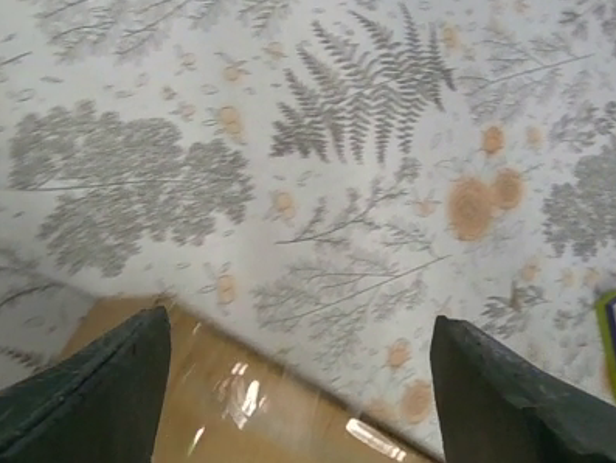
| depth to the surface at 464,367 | 12 cm |
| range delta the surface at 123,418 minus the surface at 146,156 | -25 cm |
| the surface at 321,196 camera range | 42 cm |
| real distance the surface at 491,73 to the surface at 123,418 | 44 cm |
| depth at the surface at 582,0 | 55 cm |
